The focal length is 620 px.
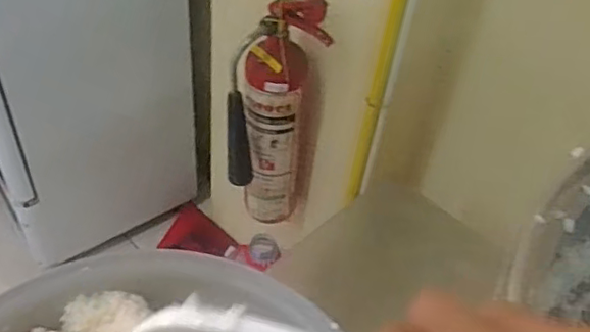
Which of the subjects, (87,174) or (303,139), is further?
(87,174)

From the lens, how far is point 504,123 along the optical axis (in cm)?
114.5

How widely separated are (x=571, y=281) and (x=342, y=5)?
0.700 metres

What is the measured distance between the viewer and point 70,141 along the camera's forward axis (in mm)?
1573

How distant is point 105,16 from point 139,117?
30.5 centimetres

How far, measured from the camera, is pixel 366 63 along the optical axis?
1.075m

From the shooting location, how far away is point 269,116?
3.719ft

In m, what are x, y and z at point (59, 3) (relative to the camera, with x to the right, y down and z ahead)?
(-0.544, -0.376, 1.391)

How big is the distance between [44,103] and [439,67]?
3.056 feet

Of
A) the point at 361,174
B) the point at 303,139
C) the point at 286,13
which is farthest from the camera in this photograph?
the point at 303,139

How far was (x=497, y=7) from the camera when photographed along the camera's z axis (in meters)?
1.097

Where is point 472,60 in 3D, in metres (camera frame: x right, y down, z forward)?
(0.329, -0.196, 1.158)

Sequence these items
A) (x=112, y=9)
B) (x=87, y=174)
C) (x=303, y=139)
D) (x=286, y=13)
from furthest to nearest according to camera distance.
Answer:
1. (x=87, y=174)
2. (x=112, y=9)
3. (x=303, y=139)
4. (x=286, y=13)

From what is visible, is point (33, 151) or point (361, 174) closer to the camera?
point (361, 174)

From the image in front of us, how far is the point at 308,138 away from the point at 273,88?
218mm

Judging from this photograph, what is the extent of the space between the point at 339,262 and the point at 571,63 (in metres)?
0.734

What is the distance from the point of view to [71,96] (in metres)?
1.515

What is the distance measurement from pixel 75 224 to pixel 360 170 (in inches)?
36.64

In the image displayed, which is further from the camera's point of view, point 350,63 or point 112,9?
point 112,9

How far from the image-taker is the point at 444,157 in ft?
4.078

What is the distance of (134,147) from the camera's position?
1.706 meters

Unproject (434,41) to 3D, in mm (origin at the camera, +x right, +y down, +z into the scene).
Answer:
(269, -241, 1200)

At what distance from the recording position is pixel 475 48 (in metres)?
1.147
